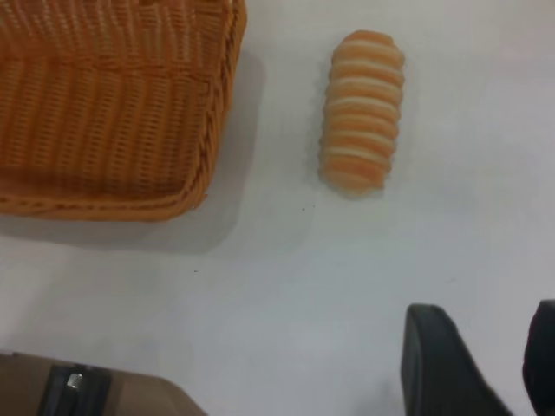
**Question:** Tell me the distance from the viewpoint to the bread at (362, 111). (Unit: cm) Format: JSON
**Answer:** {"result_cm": 42.4}

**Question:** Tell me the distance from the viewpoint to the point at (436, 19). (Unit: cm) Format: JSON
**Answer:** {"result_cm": 49.4}

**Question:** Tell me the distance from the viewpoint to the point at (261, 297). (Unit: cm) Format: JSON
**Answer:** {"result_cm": 42.6}

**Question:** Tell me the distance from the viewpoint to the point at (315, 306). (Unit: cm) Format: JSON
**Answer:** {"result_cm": 42.0}

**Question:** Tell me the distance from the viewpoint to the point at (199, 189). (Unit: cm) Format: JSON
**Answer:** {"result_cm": 36.7}

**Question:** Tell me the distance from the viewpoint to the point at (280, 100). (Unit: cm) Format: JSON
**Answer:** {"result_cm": 48.2}

